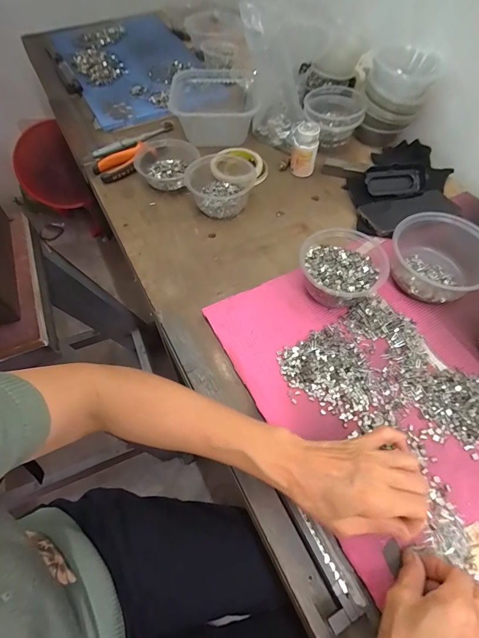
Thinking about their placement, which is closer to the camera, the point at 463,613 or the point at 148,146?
the point at 463,613

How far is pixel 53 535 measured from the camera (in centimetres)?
42.4

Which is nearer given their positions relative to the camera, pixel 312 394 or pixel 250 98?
pixel 312 394

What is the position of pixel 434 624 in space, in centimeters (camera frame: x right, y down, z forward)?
(14.4, 22.6, 25.6)

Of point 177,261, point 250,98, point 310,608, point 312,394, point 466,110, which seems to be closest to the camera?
point 310,608

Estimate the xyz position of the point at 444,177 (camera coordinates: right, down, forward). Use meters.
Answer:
(0.396, -0.274, 0.672)

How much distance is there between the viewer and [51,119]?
128.0 cm

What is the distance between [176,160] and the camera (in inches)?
25.50

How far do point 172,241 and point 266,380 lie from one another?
0.909 feet

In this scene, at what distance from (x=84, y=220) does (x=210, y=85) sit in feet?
3.267

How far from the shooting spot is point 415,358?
0.446 m

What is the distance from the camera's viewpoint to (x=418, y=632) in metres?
0.255

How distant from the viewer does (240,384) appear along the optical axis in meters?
0.443

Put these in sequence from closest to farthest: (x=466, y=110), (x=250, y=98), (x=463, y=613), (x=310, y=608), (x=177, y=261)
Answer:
(x=463, y=613)
(x=310, y=608)
(x=177, y=261)
(x=466, y=110)
(x=250, y=98)

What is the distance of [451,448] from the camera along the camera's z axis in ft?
1.281

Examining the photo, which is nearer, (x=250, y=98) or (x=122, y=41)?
(x=250, y=98)

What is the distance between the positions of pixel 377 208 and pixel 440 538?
2.125 feet

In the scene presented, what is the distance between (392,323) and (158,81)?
73.8 cm

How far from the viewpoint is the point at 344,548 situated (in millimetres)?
344

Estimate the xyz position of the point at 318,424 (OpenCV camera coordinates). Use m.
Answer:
(0.092, 0.124, 0.406)

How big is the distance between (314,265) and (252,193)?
22.1cm

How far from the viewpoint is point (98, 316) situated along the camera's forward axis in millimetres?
968

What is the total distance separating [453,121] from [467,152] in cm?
6.1
